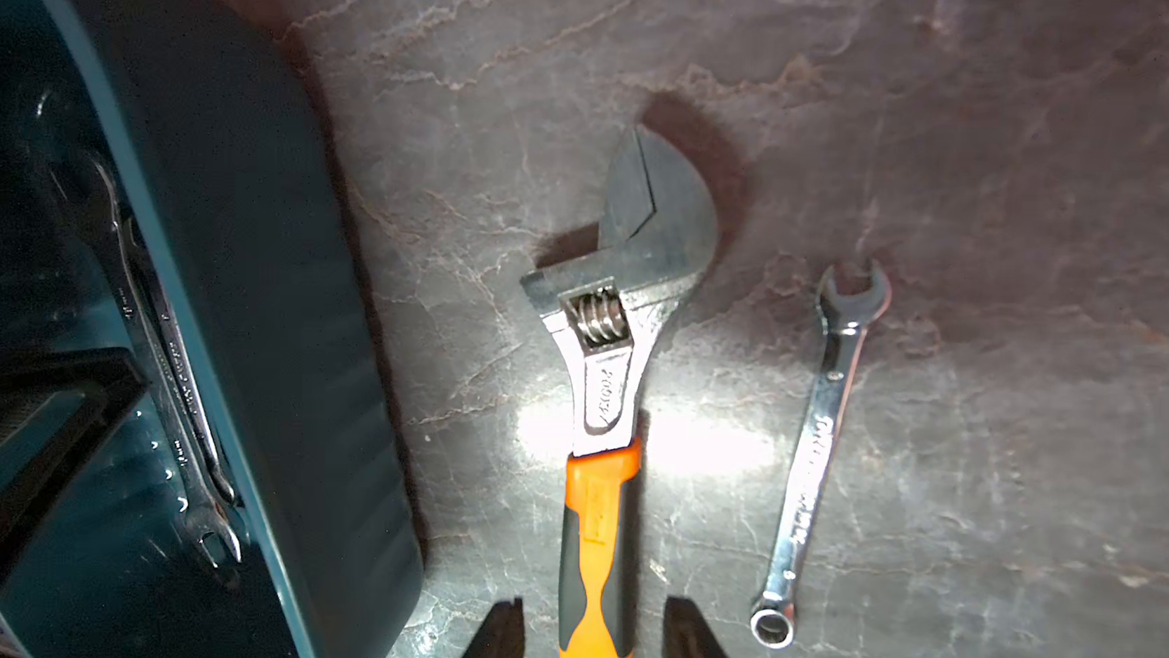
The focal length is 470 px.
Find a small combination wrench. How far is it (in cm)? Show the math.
Position in the image: (816, 451)
Edges: (764, 644), (856, 289)
Size in the image = sqrt((856 - 764)^2 + (644 - 289)^2) = 367 px
True size: about 11.3 cm
Distance = focal length * true size / size in the image = 470 * 11.3 / 367 = 14.5 cm
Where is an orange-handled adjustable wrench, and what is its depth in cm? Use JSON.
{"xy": [599, 415], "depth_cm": 14.5}
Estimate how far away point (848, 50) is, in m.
0.11
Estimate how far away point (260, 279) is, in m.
0.12
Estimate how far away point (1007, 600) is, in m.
0.14
